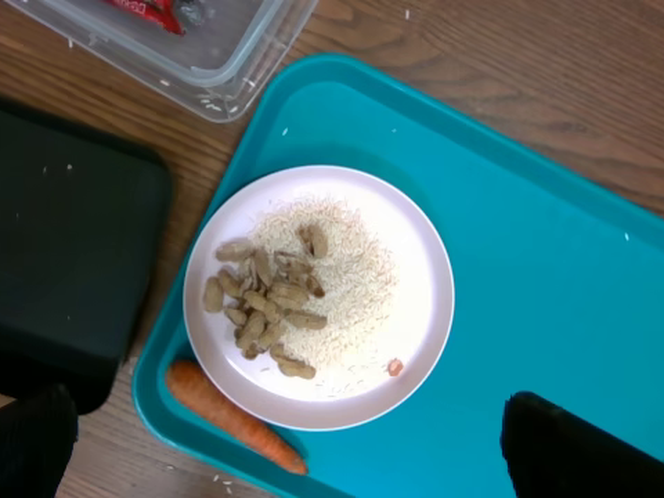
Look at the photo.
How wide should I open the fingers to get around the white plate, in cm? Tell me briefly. The white plate: about 18.6 cm.
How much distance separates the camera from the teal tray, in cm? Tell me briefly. Depth: 33.2 cm.
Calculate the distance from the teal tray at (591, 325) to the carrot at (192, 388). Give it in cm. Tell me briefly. Just about 29.6 cm.
